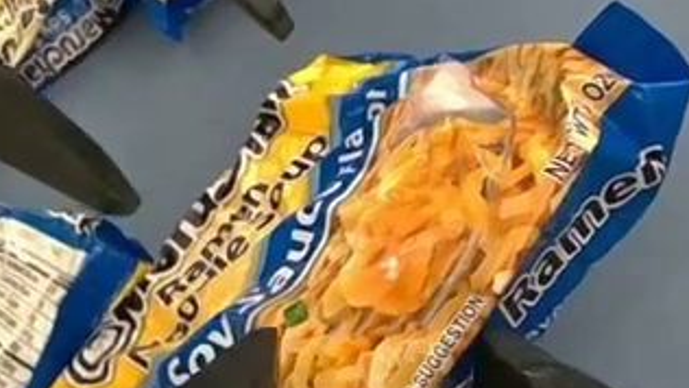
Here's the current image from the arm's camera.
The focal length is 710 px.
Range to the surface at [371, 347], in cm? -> 10.7
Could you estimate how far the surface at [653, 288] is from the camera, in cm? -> 14.7
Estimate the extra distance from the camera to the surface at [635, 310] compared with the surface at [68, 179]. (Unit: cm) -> 2.1
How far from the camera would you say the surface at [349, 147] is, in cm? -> 13.6
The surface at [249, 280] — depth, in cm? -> 13.6
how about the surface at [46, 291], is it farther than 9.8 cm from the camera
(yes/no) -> yes
